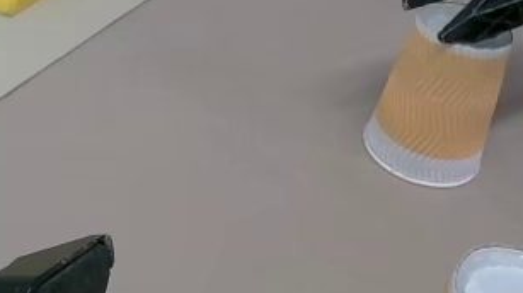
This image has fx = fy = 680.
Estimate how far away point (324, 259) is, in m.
0.324
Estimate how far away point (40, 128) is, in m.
0.362
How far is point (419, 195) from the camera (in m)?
0.373
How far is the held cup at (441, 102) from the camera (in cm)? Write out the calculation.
Real size ~ 8.1 cm
Endpoints: (407, 181), (468, 44)
Apparent size = sqrt((468 - 407)**2 + (181 - 44)**2) = 150 px
Distance from the camera = focal length * real size / apparent size = 680 * 8.1 / 150 = 36.7 cm
